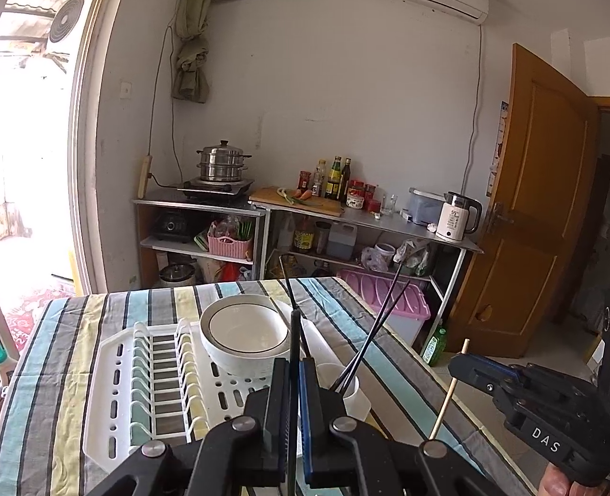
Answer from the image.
Camera-to-point at (402, 399) range? 41 cm
Which is further into the scene, the point at (499, 190) or the point at (453, 144)? the point at (453, 144)
The point at (435, 75) is how far from the camera? 144 cm
depth check: the point at (469, 183) vs the point at (507, 208), which is farther the point at (469, 183)
